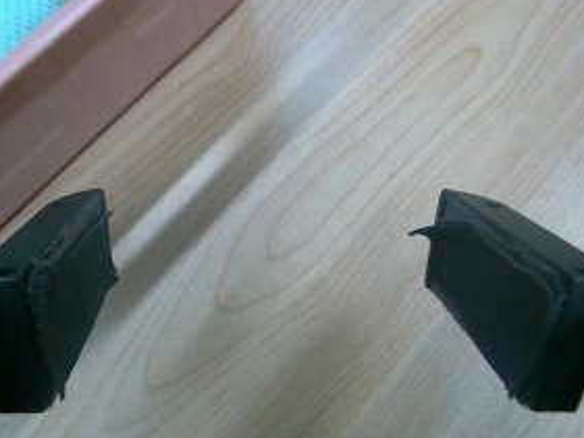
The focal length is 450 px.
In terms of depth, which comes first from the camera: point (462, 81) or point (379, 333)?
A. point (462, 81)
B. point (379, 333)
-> B
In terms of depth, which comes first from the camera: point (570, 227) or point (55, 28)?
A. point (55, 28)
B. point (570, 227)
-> A
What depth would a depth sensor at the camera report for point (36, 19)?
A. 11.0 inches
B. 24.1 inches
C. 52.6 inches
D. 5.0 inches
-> D
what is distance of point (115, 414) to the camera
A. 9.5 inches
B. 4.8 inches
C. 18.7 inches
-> B
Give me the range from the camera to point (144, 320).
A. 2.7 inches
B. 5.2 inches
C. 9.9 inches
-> B
